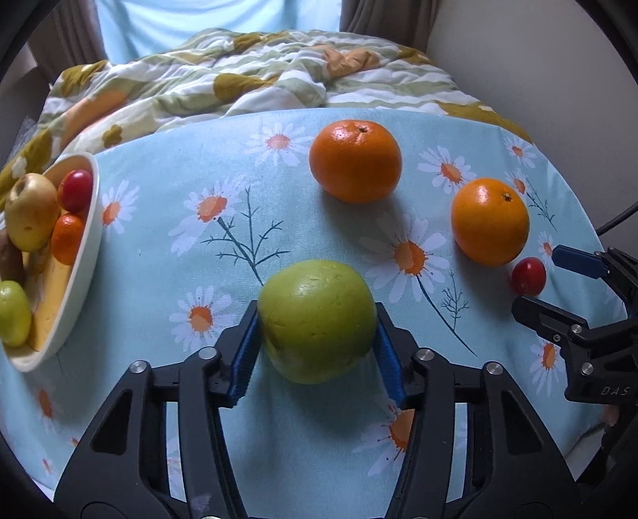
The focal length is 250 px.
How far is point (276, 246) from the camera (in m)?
0.143
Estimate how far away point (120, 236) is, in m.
0.139
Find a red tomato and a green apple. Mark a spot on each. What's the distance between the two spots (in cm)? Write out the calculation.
Red tomato: pixel (523, 287), depth ≈ 12.4 cm
Green apple: pixel (318, 310), depth ≈ 8.4 cm
Difference across the image ≈ 14.3 cm
Depth difference = 12.4 − 8.4 = 4.0 cm
Distance = √(difference across the image² + depth difference²) = √(14.3² + 4.0²) = 14.8 cm
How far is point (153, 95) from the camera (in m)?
0.514
